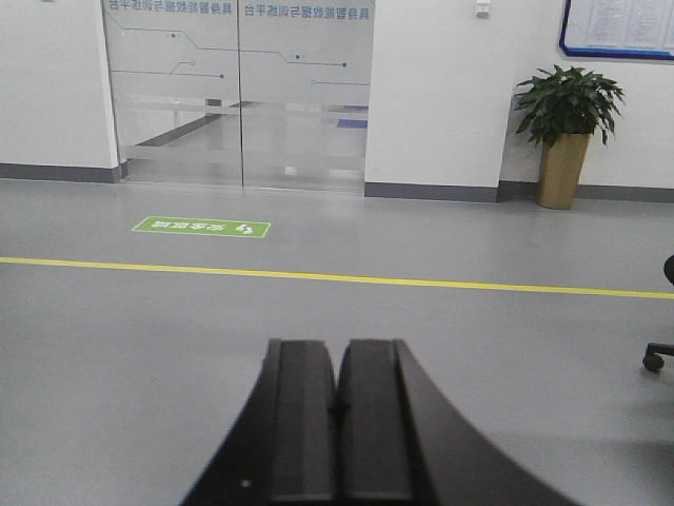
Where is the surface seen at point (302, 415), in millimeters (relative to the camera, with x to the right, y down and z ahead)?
(-7, 34, 99)

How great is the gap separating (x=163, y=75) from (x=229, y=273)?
1.89 m

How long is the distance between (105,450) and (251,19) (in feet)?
9.49

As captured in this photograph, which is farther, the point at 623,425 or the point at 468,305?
the point at 468,305

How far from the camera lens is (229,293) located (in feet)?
7.20

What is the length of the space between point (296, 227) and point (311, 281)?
755 mm

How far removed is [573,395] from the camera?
5.357 ft

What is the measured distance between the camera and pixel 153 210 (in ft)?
10.62

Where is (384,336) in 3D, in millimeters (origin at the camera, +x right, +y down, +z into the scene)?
(169, 362, 1877)

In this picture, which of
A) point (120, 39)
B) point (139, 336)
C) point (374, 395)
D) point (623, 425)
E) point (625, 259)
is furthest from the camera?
point (120, 39)

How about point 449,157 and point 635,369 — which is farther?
point 449,157

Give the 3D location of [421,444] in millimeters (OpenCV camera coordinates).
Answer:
(14, 35, 87)

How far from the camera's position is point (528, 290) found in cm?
233.8

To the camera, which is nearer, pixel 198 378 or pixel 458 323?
pixel 198 378

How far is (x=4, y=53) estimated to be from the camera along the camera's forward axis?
3533mm

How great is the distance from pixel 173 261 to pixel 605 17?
318.0 centimetres

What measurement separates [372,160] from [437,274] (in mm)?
1413

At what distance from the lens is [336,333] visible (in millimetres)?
1926

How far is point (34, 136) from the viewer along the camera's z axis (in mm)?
3705

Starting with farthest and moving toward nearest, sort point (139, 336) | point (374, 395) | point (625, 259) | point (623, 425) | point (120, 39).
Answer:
point (120, 39), point (625, 259), point (139, 336), point (623, 425), point (374, 395)

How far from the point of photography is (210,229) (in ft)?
9.65

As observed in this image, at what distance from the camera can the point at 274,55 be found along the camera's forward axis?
3.52m

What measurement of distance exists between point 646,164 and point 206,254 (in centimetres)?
315.7
